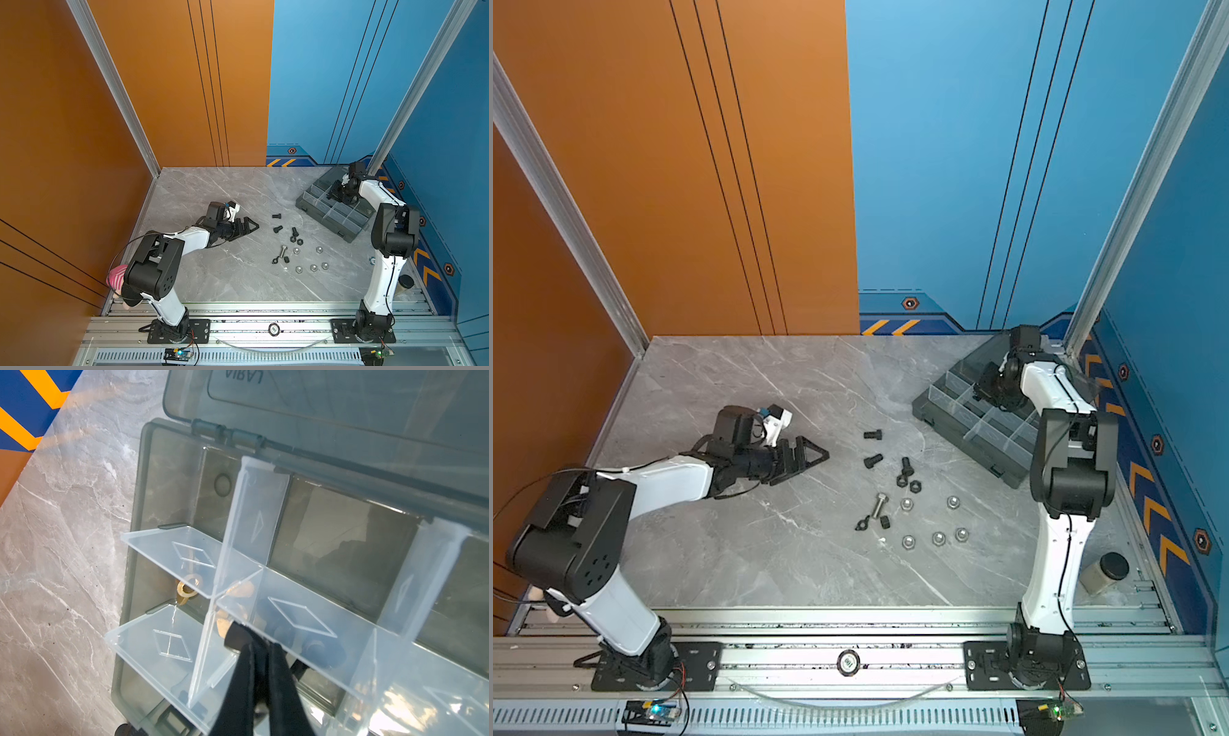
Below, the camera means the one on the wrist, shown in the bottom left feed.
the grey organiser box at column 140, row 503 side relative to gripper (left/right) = left
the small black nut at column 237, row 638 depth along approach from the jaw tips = 1.0 cm
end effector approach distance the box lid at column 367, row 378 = 7.5 cm
